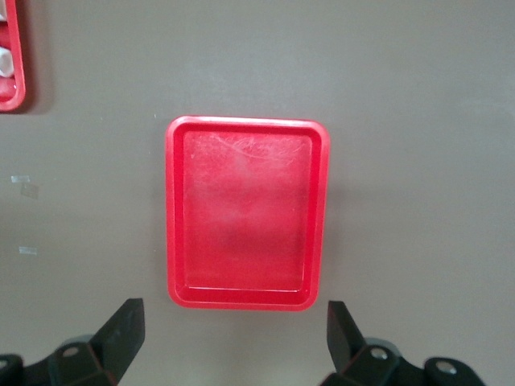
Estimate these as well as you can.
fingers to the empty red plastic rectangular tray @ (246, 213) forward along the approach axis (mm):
388
